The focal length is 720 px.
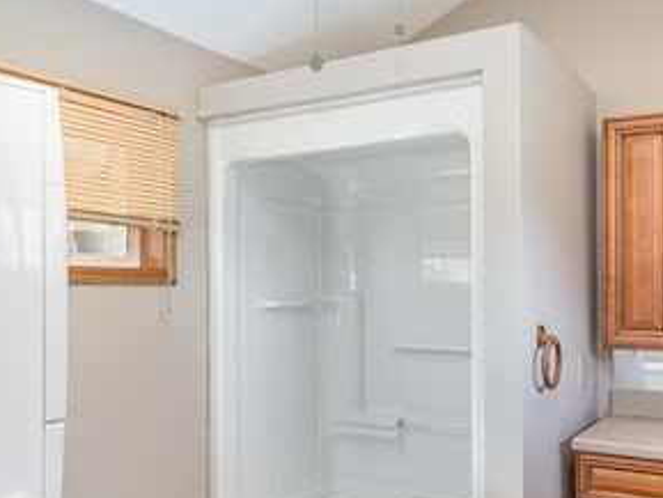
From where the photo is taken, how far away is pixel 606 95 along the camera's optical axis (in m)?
2.89

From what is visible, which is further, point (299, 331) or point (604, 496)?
point (299, 331)

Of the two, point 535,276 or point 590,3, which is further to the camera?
point 590,3

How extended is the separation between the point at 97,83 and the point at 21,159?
125cm

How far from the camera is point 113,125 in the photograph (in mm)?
2678

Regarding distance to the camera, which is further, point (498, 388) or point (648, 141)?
point (648, 141)

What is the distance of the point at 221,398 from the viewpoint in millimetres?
2987

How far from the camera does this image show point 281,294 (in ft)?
11.3

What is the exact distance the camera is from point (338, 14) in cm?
309

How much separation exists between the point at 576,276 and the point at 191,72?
1.72 metres

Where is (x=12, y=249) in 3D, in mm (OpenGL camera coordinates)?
(-610, -3, -1477)

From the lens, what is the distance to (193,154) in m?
2.98

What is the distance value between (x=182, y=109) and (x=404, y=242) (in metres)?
1.29

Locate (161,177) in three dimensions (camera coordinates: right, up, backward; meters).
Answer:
(-0.63, 0.26, -2.83)

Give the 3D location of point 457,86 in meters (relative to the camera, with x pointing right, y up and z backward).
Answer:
(0.42, 0.53, -2.36)

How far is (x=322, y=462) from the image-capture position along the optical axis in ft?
12.0

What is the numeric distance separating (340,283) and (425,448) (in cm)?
95

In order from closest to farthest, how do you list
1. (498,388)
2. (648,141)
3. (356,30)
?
(498,388)
(648,141)
(356,30)

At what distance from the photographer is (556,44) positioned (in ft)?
9.96

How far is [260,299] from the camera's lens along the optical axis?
332cm

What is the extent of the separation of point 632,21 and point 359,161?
1.41 m

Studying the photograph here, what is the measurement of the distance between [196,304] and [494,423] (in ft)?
4.39

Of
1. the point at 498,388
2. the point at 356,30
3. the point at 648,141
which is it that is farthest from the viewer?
the point at 356,30
